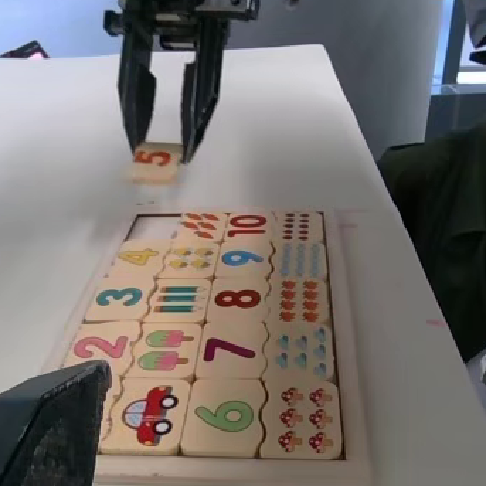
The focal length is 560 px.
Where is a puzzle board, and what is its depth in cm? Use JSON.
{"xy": [218, 319], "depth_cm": 24.6}
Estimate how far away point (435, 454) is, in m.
0.190
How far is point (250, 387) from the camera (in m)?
0.212
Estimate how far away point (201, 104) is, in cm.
34.0
